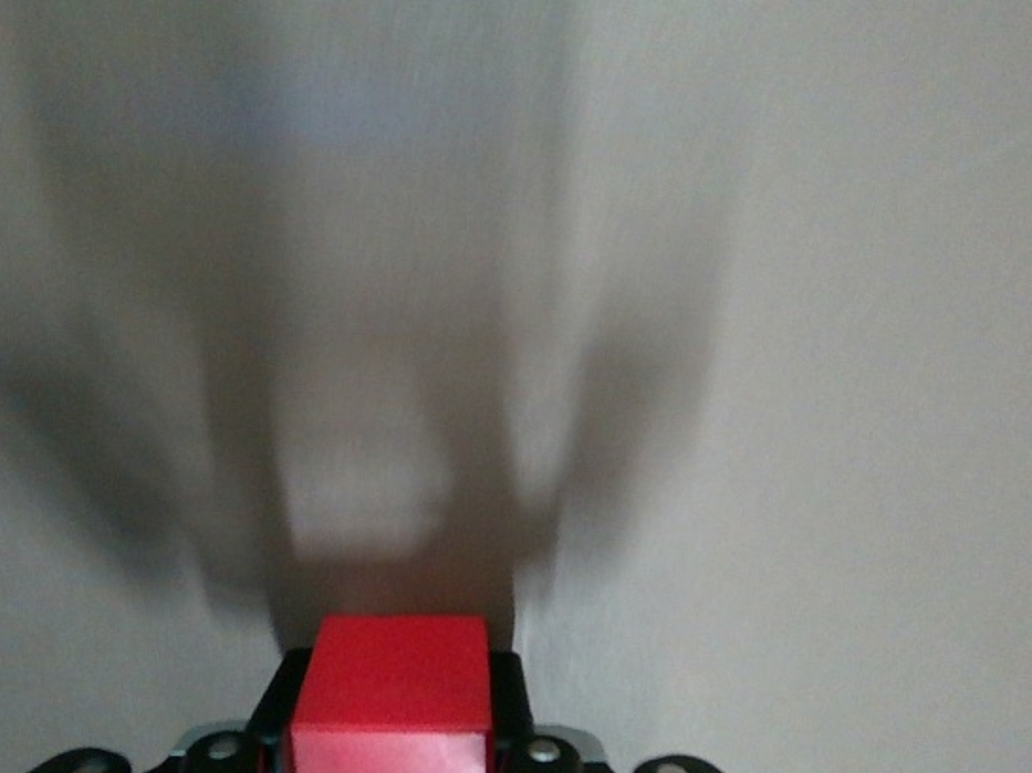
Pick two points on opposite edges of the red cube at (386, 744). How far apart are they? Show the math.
True size ≈ 3.4 cm
Edge pixels: (293, 744), (490, 744)
Size in the image = 490 − 293 = 197 px
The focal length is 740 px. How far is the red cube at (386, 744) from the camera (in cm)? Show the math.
Distance from the camera = focal length × true size ÷ size in the image = 740 × 3.4 ÷ 197 = 12.8 cm
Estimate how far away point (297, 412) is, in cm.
13.9
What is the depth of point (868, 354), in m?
0.134
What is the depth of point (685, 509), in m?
0.148
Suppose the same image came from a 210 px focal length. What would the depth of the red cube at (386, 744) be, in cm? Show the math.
Distance from the camera = focal length × true size ÷ size in the image = 210 × 3.4 ÷ 197 = 3.6 cm
